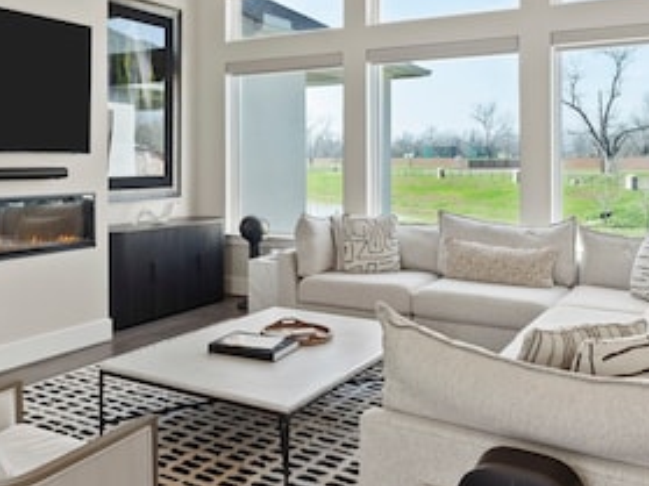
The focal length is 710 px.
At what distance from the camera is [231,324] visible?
156 inches

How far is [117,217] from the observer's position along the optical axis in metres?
5.88

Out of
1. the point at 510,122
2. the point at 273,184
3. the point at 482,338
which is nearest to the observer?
the point at 482,338

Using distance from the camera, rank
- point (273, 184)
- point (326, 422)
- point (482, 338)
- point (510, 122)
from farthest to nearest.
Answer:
1. point (273, 184)
2. point (510, 122)
3. point (482, 338)
4. point (326, 422)

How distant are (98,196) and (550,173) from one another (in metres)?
3.31

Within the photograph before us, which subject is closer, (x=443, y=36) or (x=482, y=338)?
(x=482, y=338)

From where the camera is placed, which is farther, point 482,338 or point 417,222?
point 417,222

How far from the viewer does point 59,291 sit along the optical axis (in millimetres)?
4627

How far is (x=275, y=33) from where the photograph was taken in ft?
20.8

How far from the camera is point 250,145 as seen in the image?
264 inches

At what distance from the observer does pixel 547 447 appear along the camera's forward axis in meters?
1.68

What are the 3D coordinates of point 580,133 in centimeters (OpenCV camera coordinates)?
(185, -83, 547)

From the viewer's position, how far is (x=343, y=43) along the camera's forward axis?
19.9ft

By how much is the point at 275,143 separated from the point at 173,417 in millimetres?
3538

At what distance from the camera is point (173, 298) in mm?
5841

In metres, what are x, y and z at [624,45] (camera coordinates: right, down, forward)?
(2.09, -1.42, 5.25)

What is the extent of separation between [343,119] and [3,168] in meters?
3.01

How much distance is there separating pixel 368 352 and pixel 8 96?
263 cm

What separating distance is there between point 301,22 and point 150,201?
212cm

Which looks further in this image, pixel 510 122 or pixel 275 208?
pixel 275 208

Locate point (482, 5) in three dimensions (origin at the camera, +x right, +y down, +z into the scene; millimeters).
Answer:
(1206, -1862, 5594)

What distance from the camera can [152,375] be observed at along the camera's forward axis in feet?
10.2

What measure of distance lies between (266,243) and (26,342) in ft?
8.61
